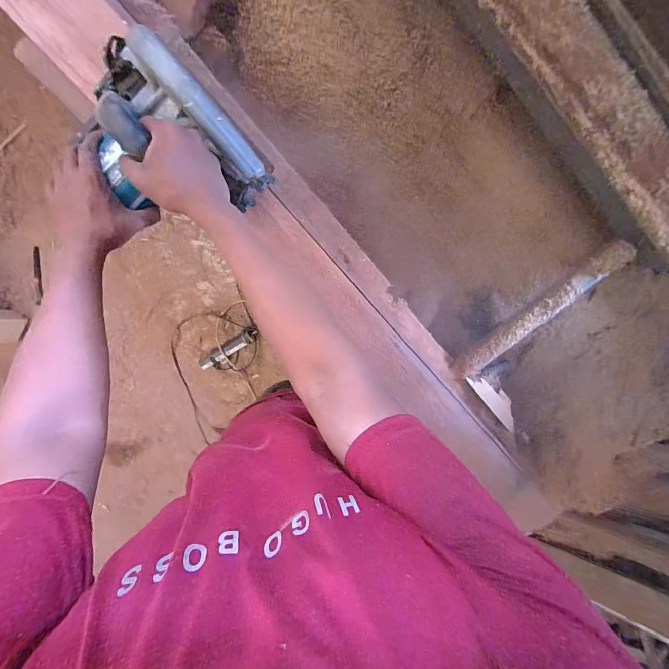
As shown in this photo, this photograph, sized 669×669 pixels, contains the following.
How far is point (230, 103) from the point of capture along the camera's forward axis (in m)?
0.67

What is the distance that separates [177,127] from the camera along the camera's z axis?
372mm

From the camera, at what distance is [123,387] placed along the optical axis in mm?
1425

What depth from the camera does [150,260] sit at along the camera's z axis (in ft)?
4.56

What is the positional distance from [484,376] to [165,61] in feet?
2.69

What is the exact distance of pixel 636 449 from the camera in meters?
1.06

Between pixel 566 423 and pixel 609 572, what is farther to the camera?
pixel 609 572

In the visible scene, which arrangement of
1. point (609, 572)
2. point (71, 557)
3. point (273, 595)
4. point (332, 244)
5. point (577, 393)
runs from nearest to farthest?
point (273, 595), point (71, 557), point (332, 244), point (577, 393), point (609, 572)

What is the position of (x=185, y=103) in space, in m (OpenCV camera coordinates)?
(-0.167, -0.259, 0.378)

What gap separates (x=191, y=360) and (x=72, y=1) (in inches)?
47.60

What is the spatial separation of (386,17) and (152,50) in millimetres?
595

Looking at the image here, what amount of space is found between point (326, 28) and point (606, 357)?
45.10 inches

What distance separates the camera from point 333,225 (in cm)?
73.2

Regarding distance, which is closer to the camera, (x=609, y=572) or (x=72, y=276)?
(x=72, y=276)

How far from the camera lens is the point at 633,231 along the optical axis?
65.1 cm

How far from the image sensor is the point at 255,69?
0.81 meters

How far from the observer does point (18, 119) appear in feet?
4.15

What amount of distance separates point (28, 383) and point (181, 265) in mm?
1201

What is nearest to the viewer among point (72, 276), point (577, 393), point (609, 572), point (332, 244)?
point (72, 276)

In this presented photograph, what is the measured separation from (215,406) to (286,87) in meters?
1.26

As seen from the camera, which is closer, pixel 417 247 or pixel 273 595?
pixel 273 595

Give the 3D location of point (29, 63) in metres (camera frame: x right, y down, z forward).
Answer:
(-0.470, -0.418, 0.520)

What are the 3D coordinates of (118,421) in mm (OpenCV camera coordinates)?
(-911, 368, 1419)
